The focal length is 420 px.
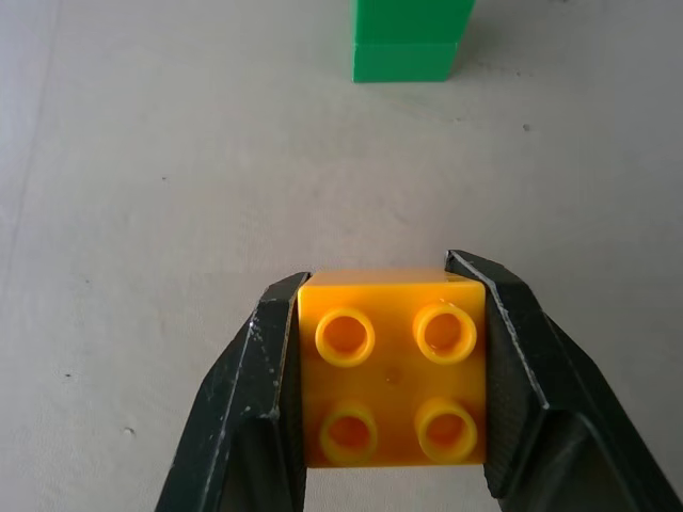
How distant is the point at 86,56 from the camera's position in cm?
14.8

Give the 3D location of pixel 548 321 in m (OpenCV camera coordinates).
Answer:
(0.033, 0.010, 0.066)

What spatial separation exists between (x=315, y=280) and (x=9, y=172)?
122 mm

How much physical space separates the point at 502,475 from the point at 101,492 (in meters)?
0.11

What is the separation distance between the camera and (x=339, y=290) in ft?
0.24

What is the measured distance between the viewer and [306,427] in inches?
2.84

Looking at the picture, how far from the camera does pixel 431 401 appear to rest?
71 mm

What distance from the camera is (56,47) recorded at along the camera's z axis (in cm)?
14.9

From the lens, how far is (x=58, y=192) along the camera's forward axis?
0.452ft

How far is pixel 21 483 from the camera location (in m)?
0.12

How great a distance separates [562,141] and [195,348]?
130 mm

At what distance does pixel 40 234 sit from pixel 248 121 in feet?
0.25

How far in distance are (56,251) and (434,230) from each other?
120mm

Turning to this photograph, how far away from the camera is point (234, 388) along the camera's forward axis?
6.2 cm

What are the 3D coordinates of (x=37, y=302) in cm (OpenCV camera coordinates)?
(-9.6, 1.4, 13.1)

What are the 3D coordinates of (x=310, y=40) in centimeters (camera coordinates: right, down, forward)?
(-1.1, -7.5, 14.4)

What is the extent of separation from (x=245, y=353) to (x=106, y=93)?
0.412 ft

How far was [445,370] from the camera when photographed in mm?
72
